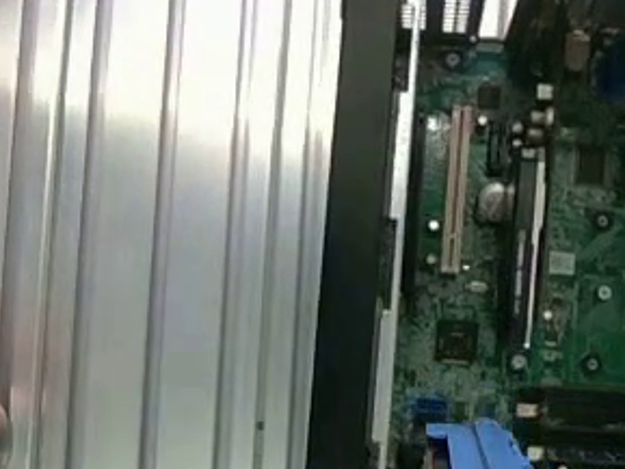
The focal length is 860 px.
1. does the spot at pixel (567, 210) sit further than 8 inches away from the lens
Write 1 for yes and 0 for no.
1
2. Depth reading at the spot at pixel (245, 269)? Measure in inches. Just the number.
18.7
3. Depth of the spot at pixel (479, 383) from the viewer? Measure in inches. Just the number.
17.0
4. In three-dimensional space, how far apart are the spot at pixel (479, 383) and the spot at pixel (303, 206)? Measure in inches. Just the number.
5.3
